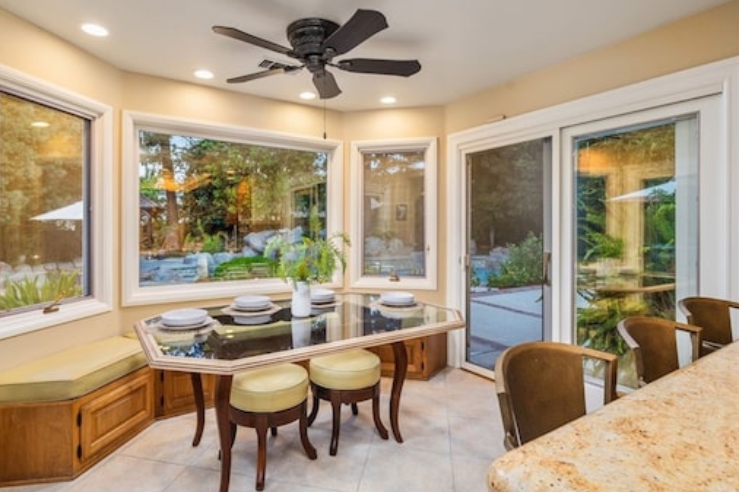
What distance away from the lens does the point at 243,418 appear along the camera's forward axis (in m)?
2.18

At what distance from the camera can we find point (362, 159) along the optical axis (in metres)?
4.27

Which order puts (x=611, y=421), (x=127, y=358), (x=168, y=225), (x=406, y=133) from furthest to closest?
(x=406, y=133) > (x=168, y=225) > (x=127, y=358) > (x=611, y=421)

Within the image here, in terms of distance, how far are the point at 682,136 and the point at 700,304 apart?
1116 millimetres

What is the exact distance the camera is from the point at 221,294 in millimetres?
3601

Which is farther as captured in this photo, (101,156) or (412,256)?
(412,256)

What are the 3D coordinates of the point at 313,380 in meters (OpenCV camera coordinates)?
(-0.38, 0.87, 2.66)

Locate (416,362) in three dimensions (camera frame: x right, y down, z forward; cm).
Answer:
(42, 107, 384)

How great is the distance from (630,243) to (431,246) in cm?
166

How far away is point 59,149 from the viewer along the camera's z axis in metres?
2.63

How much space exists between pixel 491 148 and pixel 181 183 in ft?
9.28

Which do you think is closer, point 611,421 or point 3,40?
point 611,421

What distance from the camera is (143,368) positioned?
2711 millimetres

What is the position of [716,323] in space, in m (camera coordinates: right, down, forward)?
(1.75, 0.39, 2.24)

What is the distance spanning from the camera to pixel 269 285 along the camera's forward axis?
12.8 feet

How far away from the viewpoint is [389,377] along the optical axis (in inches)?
149

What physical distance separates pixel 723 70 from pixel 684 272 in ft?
3.96

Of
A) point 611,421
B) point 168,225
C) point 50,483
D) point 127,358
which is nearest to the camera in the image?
point 611,421

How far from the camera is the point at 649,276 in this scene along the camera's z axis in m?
2.93

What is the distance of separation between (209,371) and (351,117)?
3158mm

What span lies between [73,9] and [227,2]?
3.02 ft

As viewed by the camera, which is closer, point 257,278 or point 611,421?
point 611,421

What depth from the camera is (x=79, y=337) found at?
2.71 meters
